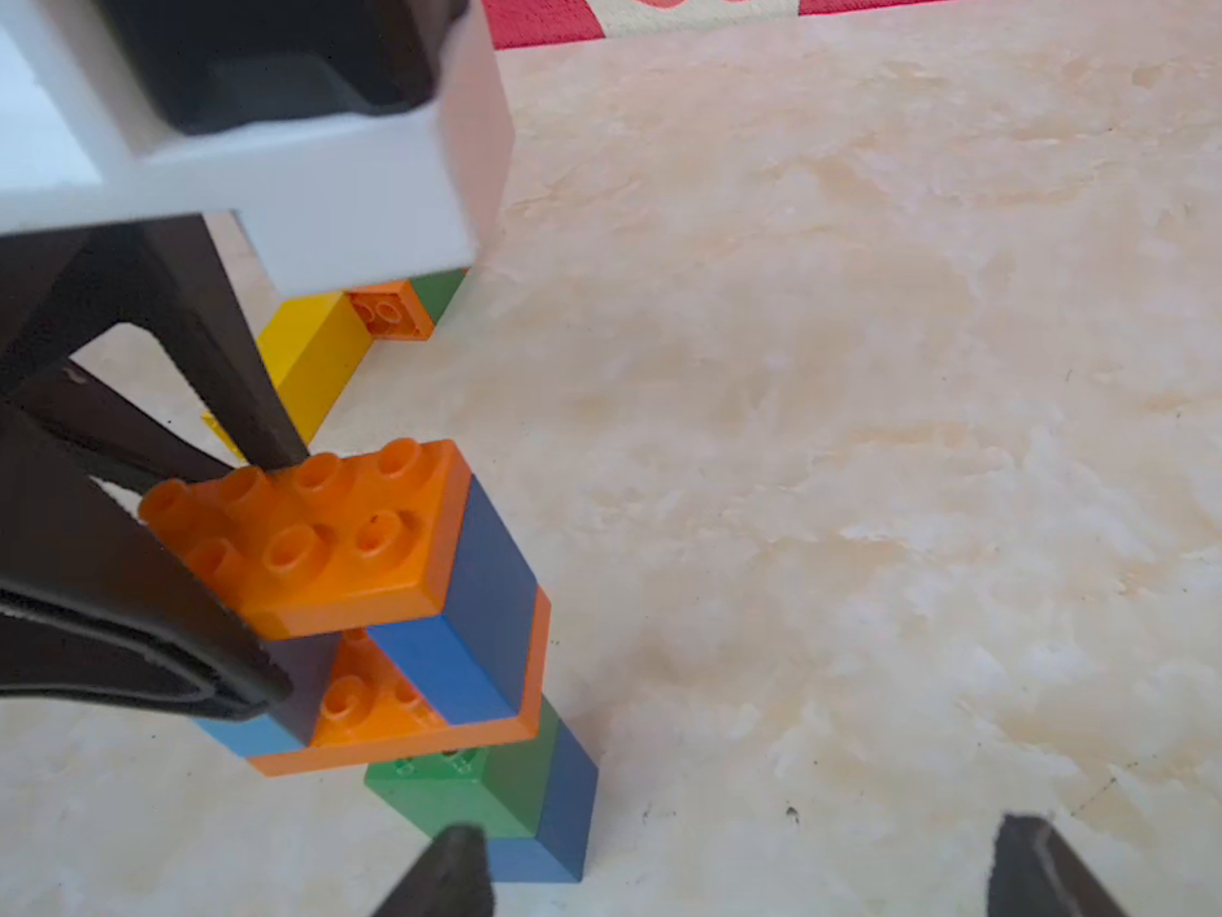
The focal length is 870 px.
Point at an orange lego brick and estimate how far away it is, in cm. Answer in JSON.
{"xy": [324, 548], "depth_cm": 15.5}
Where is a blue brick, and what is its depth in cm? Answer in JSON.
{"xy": [461, 651], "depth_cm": 16.4}
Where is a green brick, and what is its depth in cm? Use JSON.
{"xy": [479, 786], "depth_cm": 21.7}
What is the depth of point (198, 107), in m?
0.09
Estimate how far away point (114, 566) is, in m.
0.13
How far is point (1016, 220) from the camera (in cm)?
41.9
